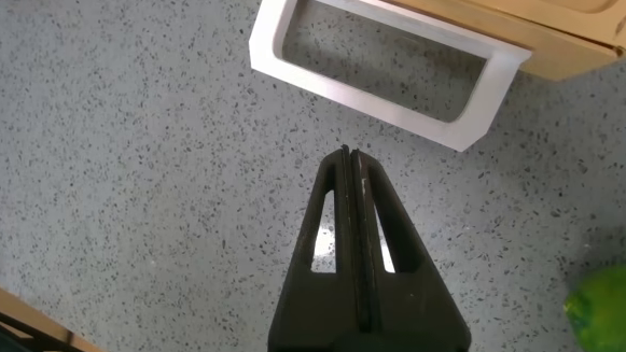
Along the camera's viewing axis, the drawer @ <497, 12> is 14.3 centimeters out.
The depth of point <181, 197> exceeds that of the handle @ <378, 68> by 5.4 centimeters.
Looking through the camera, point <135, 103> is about 28.8 centimeters away.
